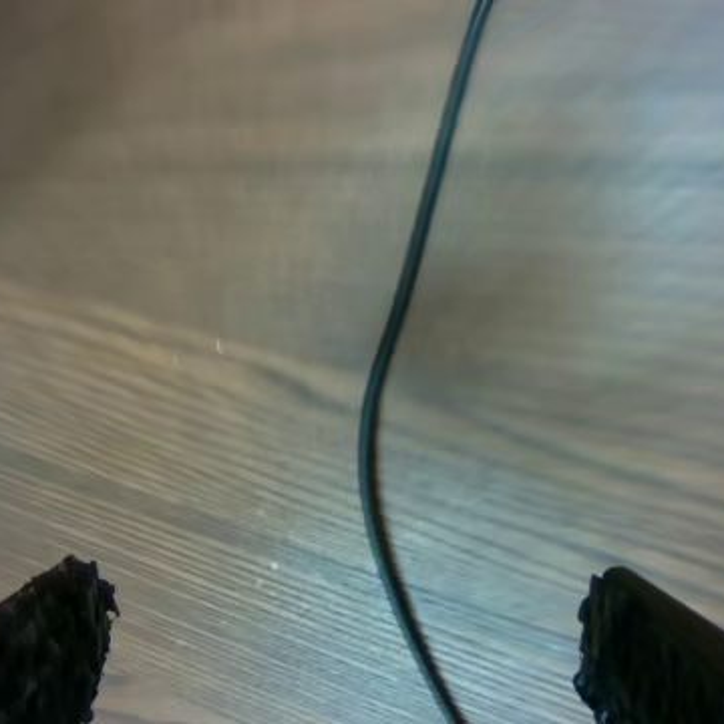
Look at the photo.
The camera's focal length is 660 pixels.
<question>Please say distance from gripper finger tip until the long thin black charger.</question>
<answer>~13.9 centimeters</answer>
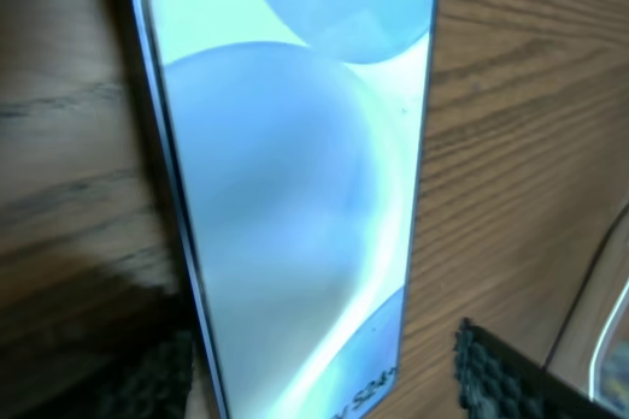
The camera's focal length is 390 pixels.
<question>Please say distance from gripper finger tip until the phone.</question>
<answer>~6.4 centimeters</answer>
